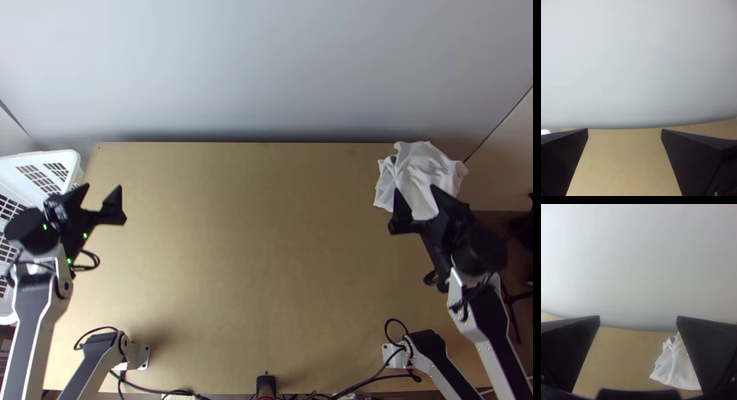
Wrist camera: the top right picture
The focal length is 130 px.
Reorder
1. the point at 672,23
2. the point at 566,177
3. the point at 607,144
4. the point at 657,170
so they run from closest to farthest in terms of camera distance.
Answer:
1. the point at 566,177
2. the point at 657,170
3. the point at 607,144
4. the point at 672,23

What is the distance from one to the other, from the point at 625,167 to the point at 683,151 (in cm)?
34.3

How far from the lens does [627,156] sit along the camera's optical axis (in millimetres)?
401

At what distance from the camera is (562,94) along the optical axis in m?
0.549

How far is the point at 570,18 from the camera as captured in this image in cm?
42.4

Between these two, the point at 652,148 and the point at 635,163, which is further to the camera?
the point at 652,148

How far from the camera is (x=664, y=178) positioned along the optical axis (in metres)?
0.324

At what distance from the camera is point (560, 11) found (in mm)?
394

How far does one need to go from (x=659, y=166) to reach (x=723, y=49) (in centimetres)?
72.6

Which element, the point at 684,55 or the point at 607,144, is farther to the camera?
the point at 684,55

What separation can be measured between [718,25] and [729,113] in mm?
661

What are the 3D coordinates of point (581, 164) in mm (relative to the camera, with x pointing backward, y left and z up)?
(-335, 181, -220)

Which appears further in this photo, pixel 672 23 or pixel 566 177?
pixel 672 23

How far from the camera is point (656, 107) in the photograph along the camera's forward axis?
66.0 cm

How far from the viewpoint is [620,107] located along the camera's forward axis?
2.049ft

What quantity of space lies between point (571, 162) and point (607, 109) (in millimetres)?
559

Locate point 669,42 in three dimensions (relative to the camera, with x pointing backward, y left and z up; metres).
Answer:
(-0.540, -0.150, 0.262)

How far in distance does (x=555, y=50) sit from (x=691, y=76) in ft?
2.298

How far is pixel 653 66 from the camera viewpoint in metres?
0.573

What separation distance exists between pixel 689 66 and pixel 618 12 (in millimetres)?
431

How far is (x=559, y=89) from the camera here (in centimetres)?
53.8

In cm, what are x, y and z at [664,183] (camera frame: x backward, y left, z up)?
(-30.5, -8.4, -25.2)

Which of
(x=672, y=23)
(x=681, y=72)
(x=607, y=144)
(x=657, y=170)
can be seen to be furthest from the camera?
(x=681, y=72)
